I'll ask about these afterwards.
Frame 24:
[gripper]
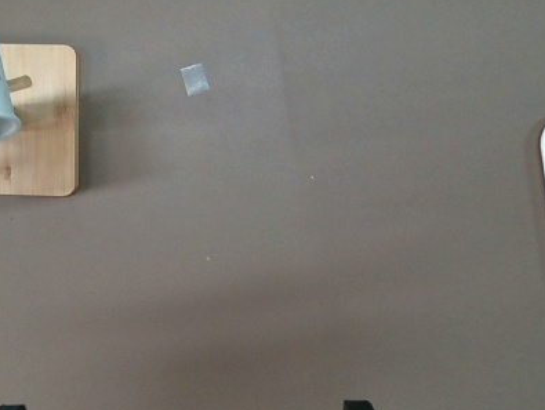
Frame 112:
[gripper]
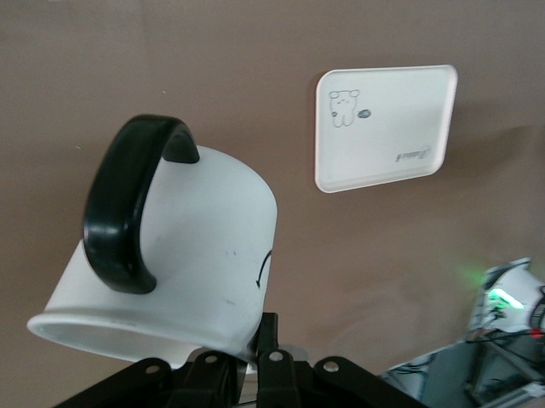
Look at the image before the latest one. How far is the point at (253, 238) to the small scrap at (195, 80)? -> approx. 18.1 centimetres
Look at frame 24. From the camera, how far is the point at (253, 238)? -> approx. 58.4 centimetres
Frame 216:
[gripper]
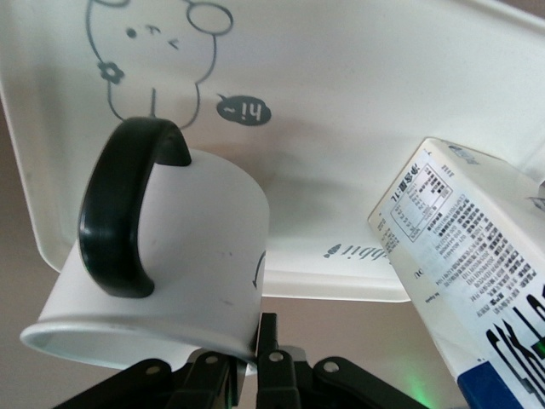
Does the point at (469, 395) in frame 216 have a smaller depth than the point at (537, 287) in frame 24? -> yes
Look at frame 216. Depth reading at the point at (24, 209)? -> approx. 19.2 centimetres
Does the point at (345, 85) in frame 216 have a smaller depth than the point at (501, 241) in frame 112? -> yes
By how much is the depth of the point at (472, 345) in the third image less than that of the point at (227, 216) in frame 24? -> 42.7 centimetres
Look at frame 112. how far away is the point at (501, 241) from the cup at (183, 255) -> approx. 103.5 centimetres
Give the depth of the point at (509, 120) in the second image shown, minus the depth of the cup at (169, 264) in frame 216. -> 63.4 centimetres
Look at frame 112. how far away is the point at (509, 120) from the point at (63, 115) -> approx. 88.2 centimetres
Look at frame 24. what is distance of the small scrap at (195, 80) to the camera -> approx. 57.1 centimetres
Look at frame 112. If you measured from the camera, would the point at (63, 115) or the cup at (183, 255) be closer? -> the cup at (183, 255)
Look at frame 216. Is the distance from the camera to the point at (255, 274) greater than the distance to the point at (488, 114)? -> no
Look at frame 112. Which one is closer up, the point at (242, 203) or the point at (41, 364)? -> the point at (242, 203)
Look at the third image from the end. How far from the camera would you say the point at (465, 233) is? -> approx. 59.7 centimetres
